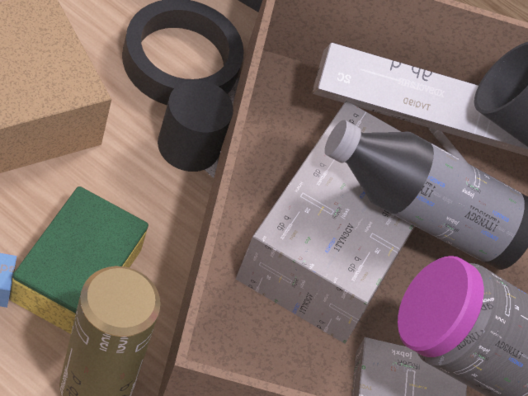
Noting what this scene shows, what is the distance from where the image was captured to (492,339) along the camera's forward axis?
3.175ft

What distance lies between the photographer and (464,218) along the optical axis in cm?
110.6

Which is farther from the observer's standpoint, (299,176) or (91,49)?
(91,49)

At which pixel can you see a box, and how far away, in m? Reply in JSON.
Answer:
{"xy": [325, 240], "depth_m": 1.107}

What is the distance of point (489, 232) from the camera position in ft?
3.653

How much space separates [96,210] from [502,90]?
0.336 m

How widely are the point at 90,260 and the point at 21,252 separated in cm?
6.7

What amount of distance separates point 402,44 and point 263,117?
0.134m

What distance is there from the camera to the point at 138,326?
37.50 inches

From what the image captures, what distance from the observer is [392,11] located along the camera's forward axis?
1.220 m

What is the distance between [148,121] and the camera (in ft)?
3.995

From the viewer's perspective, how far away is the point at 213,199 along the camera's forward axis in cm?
109.4

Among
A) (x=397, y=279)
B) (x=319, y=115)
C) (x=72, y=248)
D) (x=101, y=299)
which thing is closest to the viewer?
(x=101, y=299)

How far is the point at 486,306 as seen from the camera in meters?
0.968

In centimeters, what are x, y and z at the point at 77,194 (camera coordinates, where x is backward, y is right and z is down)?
(-111.5, -14.2, -0.3)

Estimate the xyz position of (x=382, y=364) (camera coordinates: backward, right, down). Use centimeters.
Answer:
(-110.1, 8.9, 12.5)

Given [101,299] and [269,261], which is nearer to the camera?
[101,299]

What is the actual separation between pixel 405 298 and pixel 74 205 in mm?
268

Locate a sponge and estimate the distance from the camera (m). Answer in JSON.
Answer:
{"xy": [75, 256], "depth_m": 1.084}
